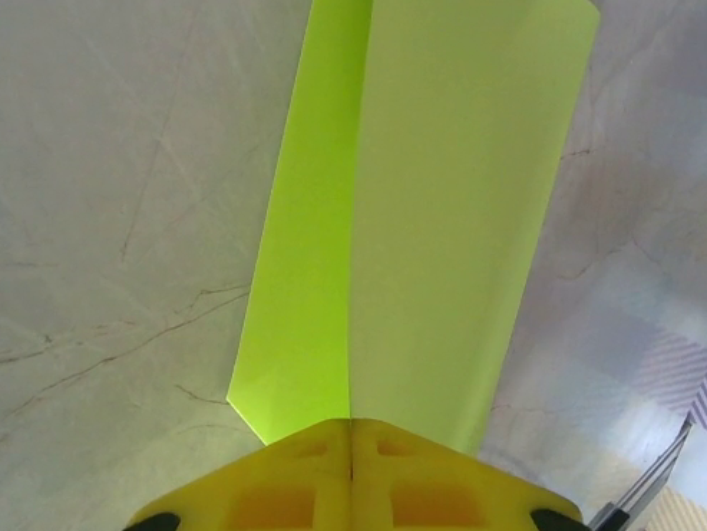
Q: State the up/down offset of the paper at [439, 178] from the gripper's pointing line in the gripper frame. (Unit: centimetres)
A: Up by 3.1 centimetres
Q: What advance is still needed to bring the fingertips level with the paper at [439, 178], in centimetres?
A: 4.6 centimetres
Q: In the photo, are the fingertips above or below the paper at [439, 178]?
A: Below
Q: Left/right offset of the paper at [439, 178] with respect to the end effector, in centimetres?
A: Right by 1.9 centimetres
